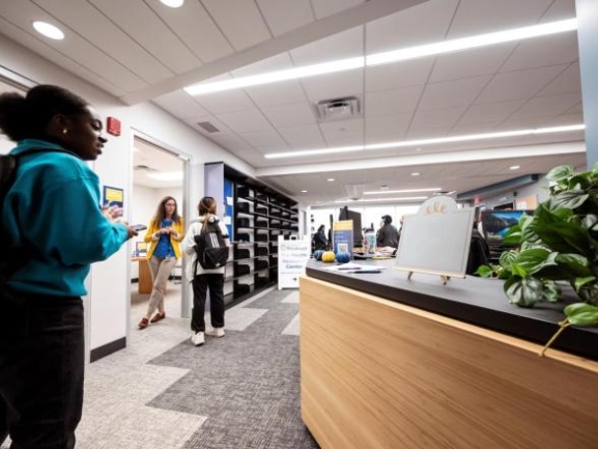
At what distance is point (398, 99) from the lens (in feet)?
11.7

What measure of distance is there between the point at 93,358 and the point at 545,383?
3.21m

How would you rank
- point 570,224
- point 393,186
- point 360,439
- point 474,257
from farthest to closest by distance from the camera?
point 393,186 > point 474,257 > point 360,439 > point 570,224

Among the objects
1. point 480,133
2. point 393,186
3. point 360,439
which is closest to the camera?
point 360,439

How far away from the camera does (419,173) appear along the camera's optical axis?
7046 mm

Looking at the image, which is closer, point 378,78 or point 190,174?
point 378,78

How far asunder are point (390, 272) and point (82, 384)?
127cm

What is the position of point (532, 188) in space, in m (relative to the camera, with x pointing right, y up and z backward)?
(6.49, 1.01, -7.63)

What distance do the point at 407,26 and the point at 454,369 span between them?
2.69 m

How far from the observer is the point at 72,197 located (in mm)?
835

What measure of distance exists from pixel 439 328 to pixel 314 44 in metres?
2.67

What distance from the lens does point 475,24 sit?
7.60 ft

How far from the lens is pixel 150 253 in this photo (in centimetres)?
360

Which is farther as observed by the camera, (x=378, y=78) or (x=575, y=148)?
(x=575, y=148)

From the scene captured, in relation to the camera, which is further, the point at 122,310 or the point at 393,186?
the point at 393,186

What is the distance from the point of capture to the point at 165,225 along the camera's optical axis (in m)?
3.72

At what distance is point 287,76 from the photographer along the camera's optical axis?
9.91 feet

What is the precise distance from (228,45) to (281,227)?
19.9ft

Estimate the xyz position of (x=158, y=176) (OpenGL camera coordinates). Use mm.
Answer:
(-3908, 1321, -7428)

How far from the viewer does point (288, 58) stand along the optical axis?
272cm

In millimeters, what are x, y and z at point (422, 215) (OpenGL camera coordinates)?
(511, 39, -1132)

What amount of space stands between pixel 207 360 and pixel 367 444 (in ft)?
6.14

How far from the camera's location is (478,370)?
23.7 inches
